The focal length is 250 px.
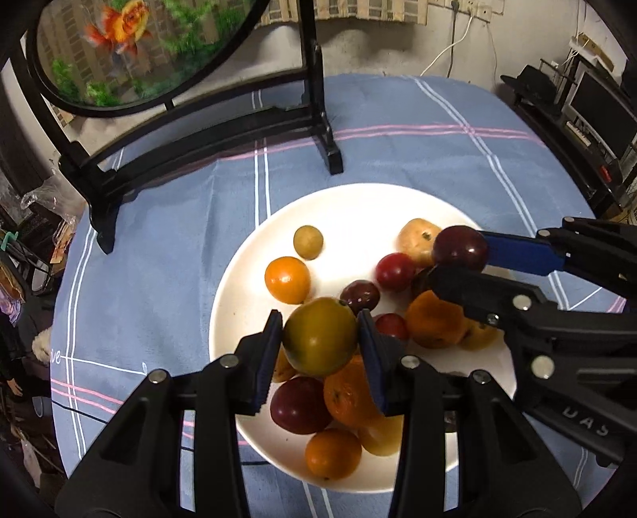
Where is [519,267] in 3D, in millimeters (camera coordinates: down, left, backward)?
(7, -100, -91)

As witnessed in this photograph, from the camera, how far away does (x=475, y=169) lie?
252 mm

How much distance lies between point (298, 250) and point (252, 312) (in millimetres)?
64

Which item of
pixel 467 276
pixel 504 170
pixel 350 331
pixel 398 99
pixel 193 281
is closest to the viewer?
pixel 467 276

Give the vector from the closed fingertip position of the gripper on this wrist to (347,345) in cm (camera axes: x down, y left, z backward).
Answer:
(0.7, -1.4, 2.5)

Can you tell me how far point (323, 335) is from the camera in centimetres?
10.2

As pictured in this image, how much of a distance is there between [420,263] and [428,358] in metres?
0.08

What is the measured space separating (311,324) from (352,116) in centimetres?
31.7

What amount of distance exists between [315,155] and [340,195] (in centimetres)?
10.7

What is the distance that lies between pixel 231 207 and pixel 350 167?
145 millimetres

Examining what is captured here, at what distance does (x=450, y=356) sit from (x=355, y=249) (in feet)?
0.41

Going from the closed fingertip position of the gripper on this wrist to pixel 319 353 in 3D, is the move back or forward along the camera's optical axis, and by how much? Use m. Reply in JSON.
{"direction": "back", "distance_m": 0.029}

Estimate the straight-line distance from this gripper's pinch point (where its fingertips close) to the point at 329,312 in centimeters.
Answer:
2.4

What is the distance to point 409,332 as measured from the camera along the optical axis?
5.95 inches

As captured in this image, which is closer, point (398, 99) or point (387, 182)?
point (387, 182)

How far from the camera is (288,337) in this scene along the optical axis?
0.355 ft

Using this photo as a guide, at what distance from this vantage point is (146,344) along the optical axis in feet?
0.61

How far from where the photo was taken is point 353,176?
0.27 m

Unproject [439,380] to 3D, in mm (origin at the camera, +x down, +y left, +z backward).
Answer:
(41, -39, -64)

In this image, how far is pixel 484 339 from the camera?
0.474ft

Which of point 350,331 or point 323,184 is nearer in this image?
point 350,331

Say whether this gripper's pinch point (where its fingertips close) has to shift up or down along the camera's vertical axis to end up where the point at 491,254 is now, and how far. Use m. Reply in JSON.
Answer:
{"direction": "up", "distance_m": 0.034}

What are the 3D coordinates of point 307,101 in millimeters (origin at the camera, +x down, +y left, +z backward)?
(-188, 13, -264)

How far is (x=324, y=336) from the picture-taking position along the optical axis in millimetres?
102

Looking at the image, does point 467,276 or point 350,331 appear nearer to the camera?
point 467,276

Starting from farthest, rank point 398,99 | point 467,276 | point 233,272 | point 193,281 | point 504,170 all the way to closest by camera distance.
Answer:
point 398,99 > point 504,170 > point 193,281 > point 233,272 > point 467,276

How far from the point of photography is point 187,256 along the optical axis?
22.7cm
